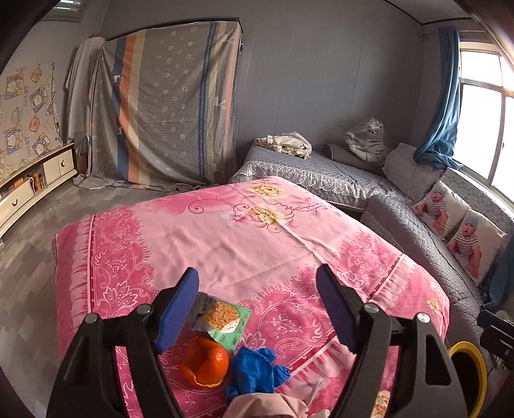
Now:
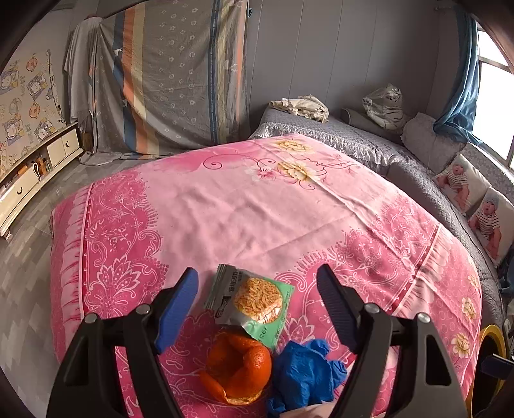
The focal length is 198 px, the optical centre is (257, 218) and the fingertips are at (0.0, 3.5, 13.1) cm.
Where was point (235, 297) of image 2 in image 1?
[205, 314]
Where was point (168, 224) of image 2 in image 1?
[159, 259]
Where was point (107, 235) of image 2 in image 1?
[110, 264]
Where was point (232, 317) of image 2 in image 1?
[201, 326]
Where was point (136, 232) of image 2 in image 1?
[133, 264]
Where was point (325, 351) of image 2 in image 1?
[271, 358]
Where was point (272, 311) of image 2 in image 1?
[230, 325]
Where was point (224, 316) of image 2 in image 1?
[197, 326]
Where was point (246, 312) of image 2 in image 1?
[211, 323]
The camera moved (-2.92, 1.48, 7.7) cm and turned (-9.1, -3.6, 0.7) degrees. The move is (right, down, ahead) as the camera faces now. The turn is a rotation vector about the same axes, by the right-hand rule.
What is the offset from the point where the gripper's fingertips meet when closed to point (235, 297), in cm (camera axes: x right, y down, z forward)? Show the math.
In image 1: (205, 314)
Lens distortion: too large to triangulate
Depth by eye: about 15.8 cm
Right of the camera: about -1.9 cm
Down from the camera: about 6.7 cm
From the fingertips = (right, down, depth) - fingertips = (-1.9, 6.7, 15.8) - (0.0, 3.5, 13.1) = (-1.9, 3.2, 2.7) cm
Between the fingers? no
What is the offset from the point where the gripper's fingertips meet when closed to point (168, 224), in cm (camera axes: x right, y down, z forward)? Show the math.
In image 1: (159, 259)
Lens distortion: too large to triangulate
Depth by eye: about 25.3 cm
Right of the camera: about -12.2 cm
Down from the camera: about 0.9 cm
From the fingertips = (right, down, depth) - fingertips = (-12.2, 0.9, 25.3) - (0.0, 3.5, 13.1) = (-12.2, -2.6, 12.2) cm
Between the fingers? no
